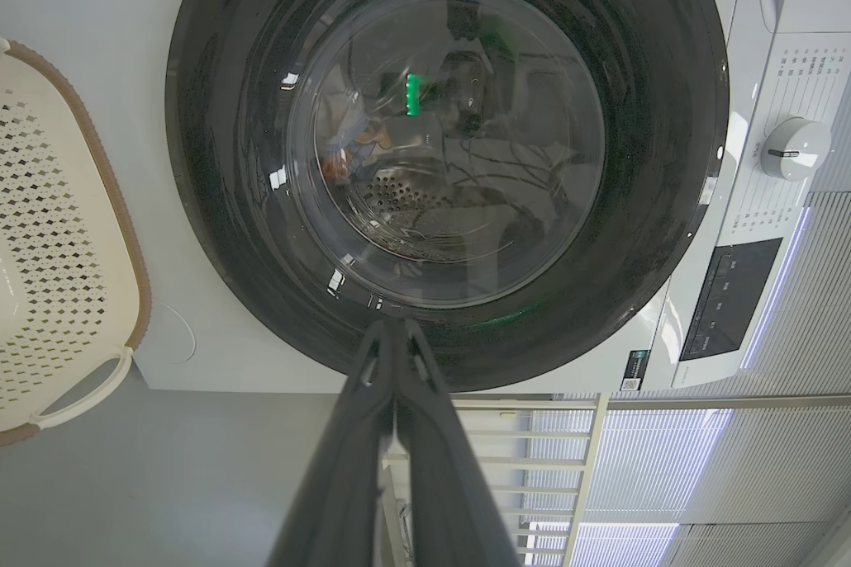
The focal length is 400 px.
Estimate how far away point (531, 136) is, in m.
0.366
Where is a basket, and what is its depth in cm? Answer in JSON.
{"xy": [43, 245], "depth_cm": 39.4}
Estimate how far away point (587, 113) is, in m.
0.336
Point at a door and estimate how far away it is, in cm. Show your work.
Location: (224, 221)
Edges: (176, 181), (703, 181)
Size in the image = 703 - 176 = 527 px
Physical size ~ 43.3 cm
Distance = focal length * physical size / size in the image = 400 * 43.3 / 527 = 32.9 cm
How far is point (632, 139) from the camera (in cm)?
31.6
